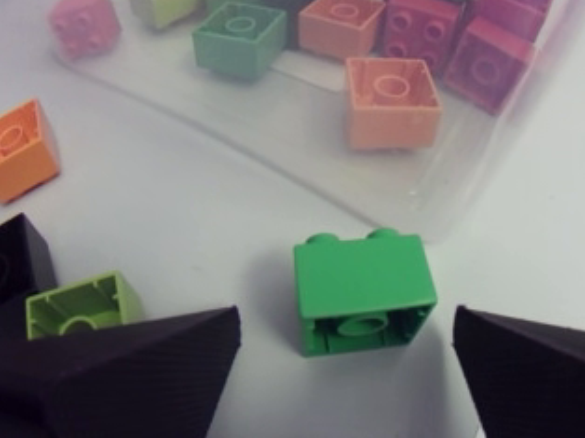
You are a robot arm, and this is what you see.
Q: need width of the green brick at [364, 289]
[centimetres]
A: It measures about 3.1 centimetres.
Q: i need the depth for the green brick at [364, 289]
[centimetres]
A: Roughly 9.4 centimetres.
